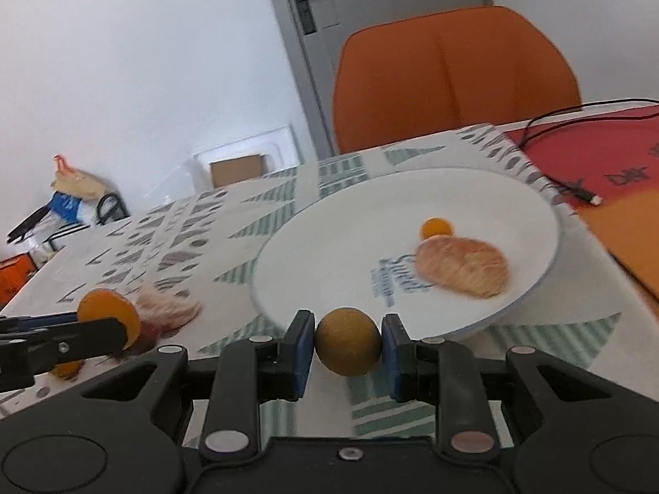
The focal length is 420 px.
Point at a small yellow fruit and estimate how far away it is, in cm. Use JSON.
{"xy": [437, 227], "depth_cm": 29.9}
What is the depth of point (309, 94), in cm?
167.2
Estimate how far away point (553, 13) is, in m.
1.069
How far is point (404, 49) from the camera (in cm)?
75.5
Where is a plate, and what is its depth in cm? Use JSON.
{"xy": [343, 252], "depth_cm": 32.6}
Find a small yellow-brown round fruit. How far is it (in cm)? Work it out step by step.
Position in the image: (346, 338)
Endpoints: (348, 307), (348, 376)
Span in pixels = 376 − 307 = 69 px
Physical span ≈ 2.1 cm
Depth = focal length × physical span / span in pixels = 420 × 2.1 / 69 = 12.8 cm
